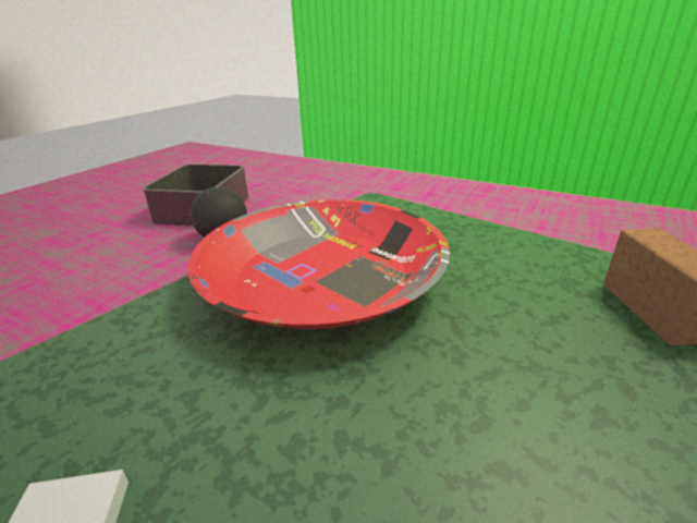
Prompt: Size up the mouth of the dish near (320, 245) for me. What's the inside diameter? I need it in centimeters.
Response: 14.1 centimeters

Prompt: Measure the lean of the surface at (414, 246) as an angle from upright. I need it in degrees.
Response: 51 degrees

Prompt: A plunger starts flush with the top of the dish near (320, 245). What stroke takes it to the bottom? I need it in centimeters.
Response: 1.8 centimeters

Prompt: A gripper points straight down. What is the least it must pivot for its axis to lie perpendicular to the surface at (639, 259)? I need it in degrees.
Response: 90 degrees

